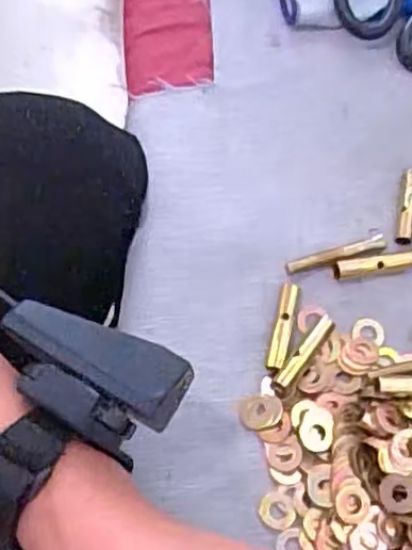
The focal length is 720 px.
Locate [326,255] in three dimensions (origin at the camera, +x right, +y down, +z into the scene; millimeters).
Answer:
(61, -10, 360)

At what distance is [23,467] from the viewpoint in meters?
0.250

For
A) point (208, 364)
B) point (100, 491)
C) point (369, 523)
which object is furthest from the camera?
point (208, 364)

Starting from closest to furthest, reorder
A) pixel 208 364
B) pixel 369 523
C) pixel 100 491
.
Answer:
pixel 100 491
pixel 369 523
pixel 208 364

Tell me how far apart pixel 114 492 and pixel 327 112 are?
0.248 m

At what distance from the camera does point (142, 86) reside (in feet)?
1.393

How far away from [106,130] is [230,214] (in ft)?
0.253

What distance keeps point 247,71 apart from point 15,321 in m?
0.221

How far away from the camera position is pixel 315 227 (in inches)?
14.89

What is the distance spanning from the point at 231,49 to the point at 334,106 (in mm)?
69

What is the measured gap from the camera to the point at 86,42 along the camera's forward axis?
1010 mm

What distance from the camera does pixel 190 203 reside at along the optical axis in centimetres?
38.2

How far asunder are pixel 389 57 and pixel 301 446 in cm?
23.7

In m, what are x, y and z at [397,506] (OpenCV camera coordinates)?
(0.084, 0.102, 0.305)

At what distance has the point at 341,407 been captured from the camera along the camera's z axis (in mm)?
334

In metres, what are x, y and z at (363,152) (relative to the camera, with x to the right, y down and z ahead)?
(0.088, -0.067, 0.399)

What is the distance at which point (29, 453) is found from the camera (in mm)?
252

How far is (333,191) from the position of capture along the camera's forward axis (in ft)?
1.277

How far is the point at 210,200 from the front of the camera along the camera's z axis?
38.3 cm

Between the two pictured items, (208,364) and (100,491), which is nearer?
(100,491)

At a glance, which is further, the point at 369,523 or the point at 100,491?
the point at 369,523

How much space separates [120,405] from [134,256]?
0.125 metres

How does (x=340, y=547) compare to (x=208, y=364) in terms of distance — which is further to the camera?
(x=208, y=364)
